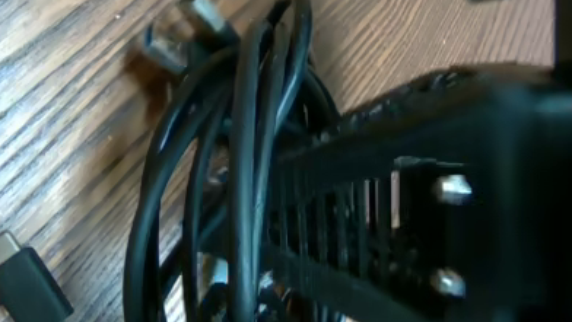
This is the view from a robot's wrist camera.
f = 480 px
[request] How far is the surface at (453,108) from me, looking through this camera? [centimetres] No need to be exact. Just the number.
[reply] 10
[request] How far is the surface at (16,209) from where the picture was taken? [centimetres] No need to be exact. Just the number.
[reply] 12
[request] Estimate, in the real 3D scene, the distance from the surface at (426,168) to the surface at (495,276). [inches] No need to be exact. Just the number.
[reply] 1
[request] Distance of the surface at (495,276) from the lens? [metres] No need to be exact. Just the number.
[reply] 0.10
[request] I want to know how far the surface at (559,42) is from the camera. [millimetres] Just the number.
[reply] 134
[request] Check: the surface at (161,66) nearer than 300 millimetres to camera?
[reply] Yes.
